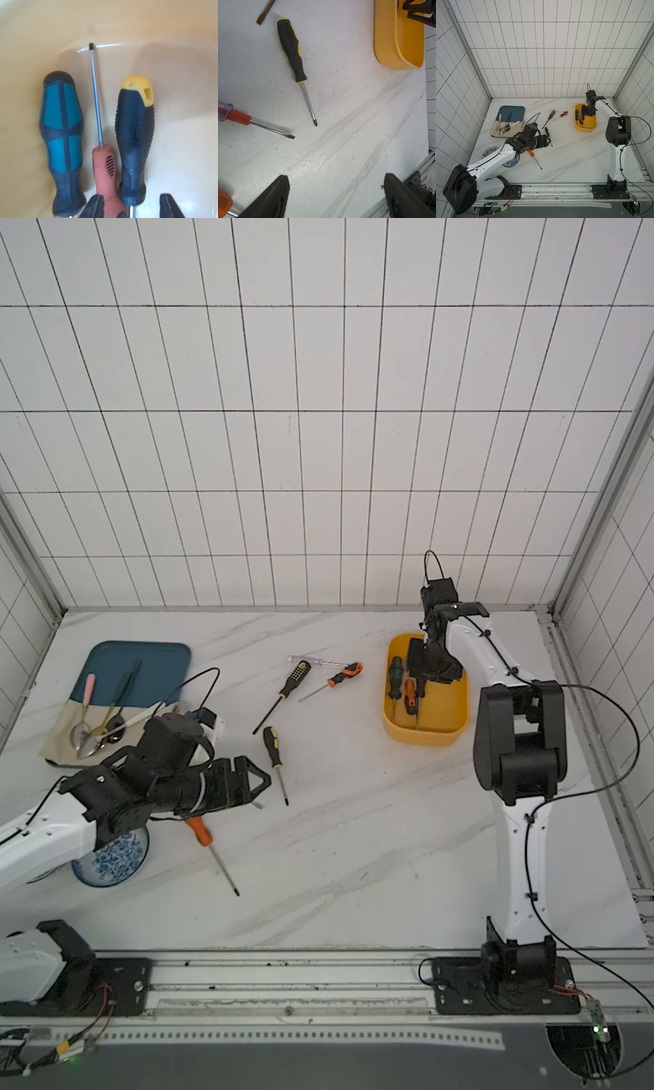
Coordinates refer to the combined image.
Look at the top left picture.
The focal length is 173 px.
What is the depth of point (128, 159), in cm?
11.4
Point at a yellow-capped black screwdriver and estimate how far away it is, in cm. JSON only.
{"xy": [134, 137], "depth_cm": 11.0}
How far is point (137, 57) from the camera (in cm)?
12.8
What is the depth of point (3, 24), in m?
0.082
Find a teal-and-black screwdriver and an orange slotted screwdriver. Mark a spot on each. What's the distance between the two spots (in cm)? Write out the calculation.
Teal-and-black screwdriver: at (62, 137), depth ≈ 11.7 cm
Orange slotted screwdriver: at (107, 178), depth ≈ 12.6 cm
Offset in the image plane ≈ 4.1 cm
Depth offset = 12.6 - 11.7 = 0.9 cm
Straight-line distance = √(offset in the image plane² + depth offset²) = √(4.1² + 0.9²) = 4.2 cm
